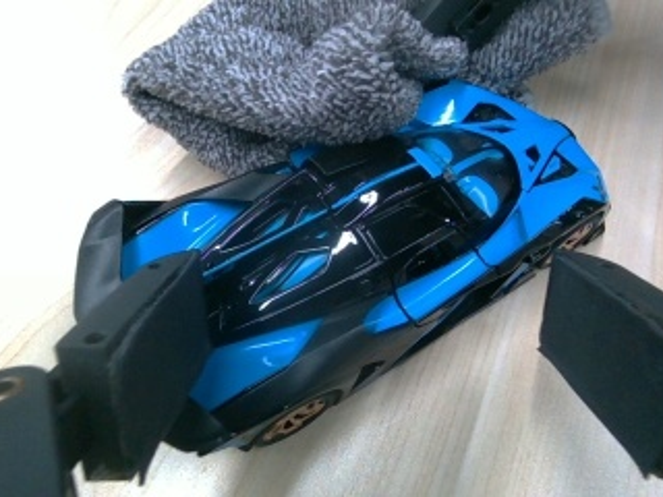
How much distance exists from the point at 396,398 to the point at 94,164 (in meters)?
0.14

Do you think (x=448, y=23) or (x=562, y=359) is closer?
(x=562, y=359)

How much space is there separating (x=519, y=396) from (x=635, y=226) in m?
0.07

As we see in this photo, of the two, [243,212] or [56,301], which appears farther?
[56,301]

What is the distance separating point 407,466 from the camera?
11.1 cm

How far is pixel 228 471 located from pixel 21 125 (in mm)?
164

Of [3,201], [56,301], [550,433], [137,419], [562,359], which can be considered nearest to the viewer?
[137,419]

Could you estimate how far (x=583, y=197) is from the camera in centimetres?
12.6

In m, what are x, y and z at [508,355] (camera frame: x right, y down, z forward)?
(0.050, 0.030, 0.126)

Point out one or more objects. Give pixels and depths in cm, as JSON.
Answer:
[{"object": "car", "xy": [359, 239], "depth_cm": 10.9}]

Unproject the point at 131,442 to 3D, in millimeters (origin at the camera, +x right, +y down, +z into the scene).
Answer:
(-28, 27, 63)

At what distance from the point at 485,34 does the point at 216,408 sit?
0.14 meters

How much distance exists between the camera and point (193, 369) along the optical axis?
8.3 cm

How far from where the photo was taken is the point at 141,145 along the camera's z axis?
0.17 m

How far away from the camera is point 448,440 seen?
0.11 meters

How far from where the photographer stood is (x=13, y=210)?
0.522 feet

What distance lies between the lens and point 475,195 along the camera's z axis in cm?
12.3

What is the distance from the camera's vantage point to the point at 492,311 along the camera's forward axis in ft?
0.44
